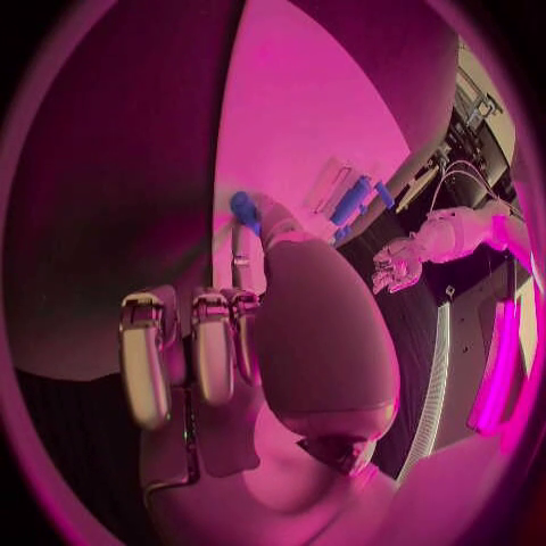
I'd like to know which is nearer the camera: the surface at (340, 193) or the surface at (238, 152).
The surface at (238, 152).
which of the surface at (344, 154) and the surface at (269, 102) does the camera see from farther away
The surface at (344, 154).
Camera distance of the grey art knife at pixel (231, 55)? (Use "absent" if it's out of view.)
absent
